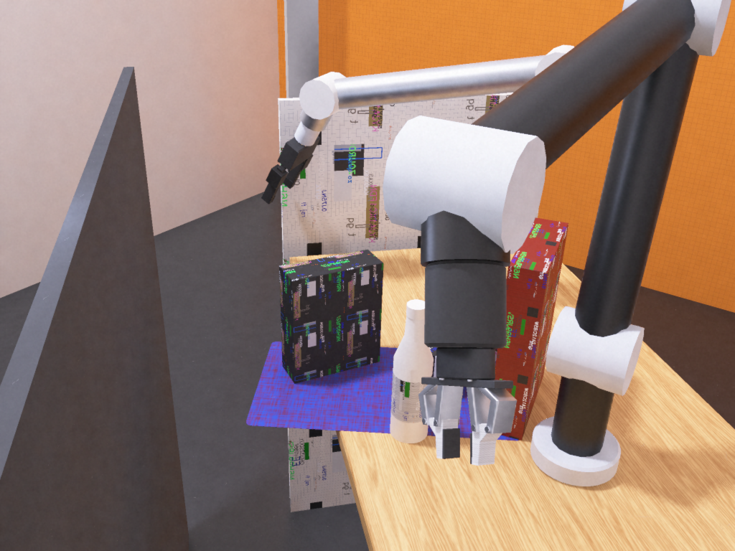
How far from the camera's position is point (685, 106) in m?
0.901

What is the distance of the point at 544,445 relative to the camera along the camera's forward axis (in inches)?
42.47

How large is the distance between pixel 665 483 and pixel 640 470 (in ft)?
0.124

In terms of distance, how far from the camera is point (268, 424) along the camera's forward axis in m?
1.161

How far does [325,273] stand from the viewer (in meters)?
1.193

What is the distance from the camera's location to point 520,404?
3.653ft

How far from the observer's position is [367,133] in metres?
1.665

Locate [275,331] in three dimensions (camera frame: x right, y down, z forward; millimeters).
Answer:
(-383, 236, 3036)

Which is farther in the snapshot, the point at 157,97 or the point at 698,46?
the point at 157,97

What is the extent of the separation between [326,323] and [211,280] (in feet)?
7.525

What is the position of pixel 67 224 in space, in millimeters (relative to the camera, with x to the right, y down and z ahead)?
(-310, -53, 747)

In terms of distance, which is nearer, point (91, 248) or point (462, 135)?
point (462, 135)

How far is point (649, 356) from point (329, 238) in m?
0.779

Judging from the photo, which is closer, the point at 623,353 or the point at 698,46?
the point at 698,46

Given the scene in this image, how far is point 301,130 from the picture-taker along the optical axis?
4.842 ft

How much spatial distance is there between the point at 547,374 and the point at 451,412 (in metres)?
0.741

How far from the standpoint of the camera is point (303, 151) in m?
1.503

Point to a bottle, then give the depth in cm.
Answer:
(408, 377), 107.3 cm
